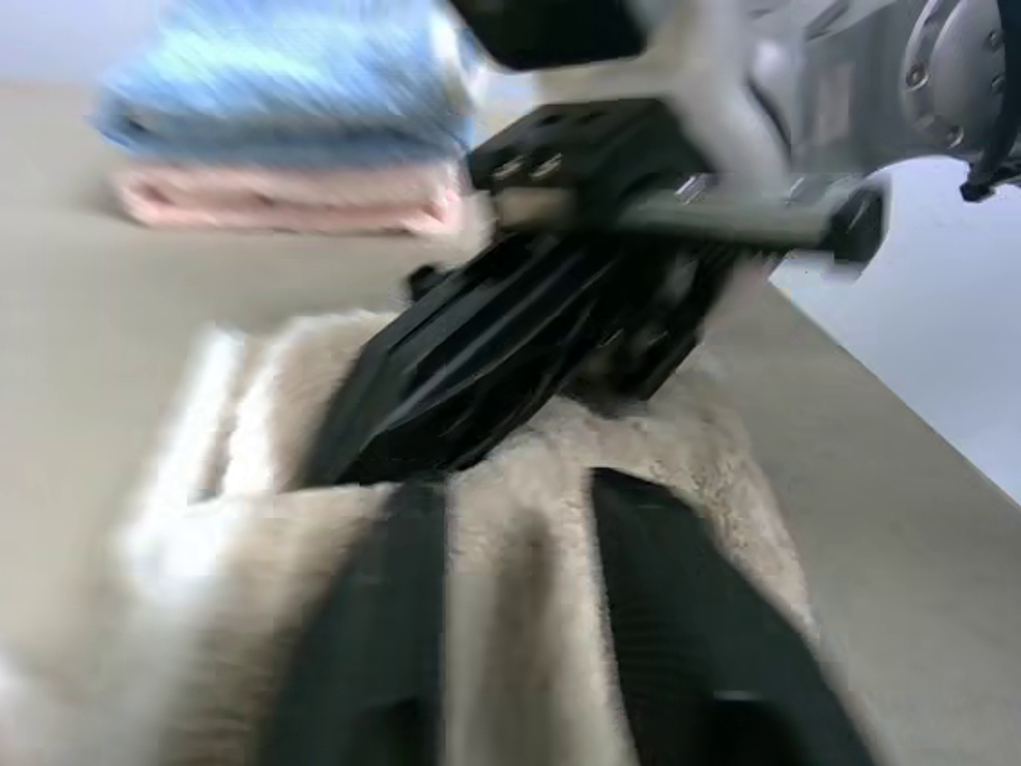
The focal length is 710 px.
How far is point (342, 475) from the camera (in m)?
0.121
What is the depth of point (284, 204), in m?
0.330
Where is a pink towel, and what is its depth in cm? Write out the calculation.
Position in the image: (164, 196)
Edge pixels: (121, 199), (461, 199)
Size in pixels = 461 - 121 = 340 px
Actual size ≈ 15.8 cm
Distance = focal length * actual size / size in pixels = 710 * 15.8 / 340 = 33.0 cm
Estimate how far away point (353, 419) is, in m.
0.130
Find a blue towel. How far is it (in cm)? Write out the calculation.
Position in the image: (268, 81)
Edge pixels: (105, 83), (471, 83)
Size in pixels = 471 - 105 = 366 px
Actual size ≈ 14.8 cm
Distance = focal length * actual size / size in pixels = 710 * 14.8 / 366 = 28.7 cm
